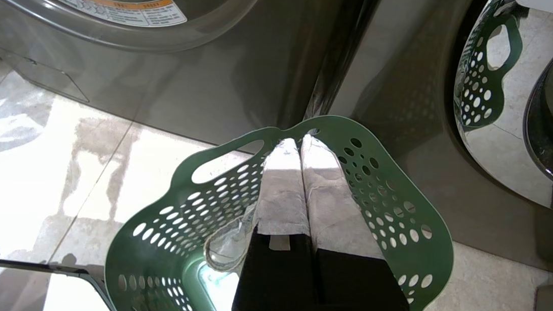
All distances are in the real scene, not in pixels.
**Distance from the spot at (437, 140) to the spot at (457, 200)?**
7 in.

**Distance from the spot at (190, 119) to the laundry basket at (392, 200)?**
16 in.

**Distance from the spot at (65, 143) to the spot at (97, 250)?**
10 in.

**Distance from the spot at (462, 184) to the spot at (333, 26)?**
12 in.

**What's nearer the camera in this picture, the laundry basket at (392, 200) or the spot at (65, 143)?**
The laundry basket at (392, 200).

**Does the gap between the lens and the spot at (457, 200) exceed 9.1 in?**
Yep.

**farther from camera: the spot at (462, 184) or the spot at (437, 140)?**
The spot at (462, 184).

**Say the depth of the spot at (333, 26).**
15 in.

